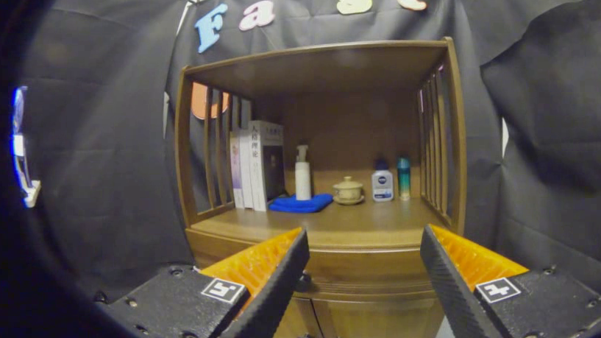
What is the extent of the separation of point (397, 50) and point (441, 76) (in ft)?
0.40

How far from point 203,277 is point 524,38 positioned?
0.96 metres

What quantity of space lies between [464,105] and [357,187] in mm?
656

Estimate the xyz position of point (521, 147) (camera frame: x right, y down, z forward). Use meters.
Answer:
(0.810, -0.061, 0.592)

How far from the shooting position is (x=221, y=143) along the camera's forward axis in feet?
2.02

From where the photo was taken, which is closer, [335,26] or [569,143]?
[569,143]

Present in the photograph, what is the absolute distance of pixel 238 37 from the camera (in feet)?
3.57

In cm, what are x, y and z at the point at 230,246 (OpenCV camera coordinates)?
(-15.0, 17.8, 43.9)

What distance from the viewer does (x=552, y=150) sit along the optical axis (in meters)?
0.40

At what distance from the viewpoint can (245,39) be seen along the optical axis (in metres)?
1.08

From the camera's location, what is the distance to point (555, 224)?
38.5 cm

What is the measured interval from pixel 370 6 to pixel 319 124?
80.2 centimetres

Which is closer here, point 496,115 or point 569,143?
point 569,143

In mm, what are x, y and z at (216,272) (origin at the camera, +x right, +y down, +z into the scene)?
(-45, 58, 100)

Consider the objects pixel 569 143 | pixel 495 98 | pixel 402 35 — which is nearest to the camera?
pixel 569 143

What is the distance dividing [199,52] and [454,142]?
1.43 m

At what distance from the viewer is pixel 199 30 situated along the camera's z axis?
1165 millimetres

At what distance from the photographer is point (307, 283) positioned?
1.249 feet

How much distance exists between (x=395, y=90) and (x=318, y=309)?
67.0 cm

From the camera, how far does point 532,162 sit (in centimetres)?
52.3

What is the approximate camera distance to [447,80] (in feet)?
1.00

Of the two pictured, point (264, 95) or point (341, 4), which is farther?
point (341, 4)

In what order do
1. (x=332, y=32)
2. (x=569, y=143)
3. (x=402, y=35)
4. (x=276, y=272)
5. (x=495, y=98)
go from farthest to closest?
(x=332, y=32) → (x=402, y=35) → (x=495, y=98) → (x=569, y=143) → (x=276, y=272)
